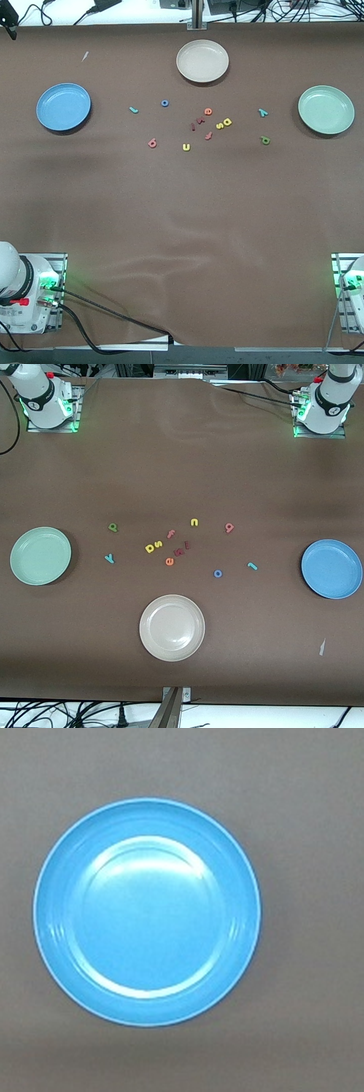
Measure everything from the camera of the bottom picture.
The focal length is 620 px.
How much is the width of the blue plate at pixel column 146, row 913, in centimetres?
19.8 centimetres.

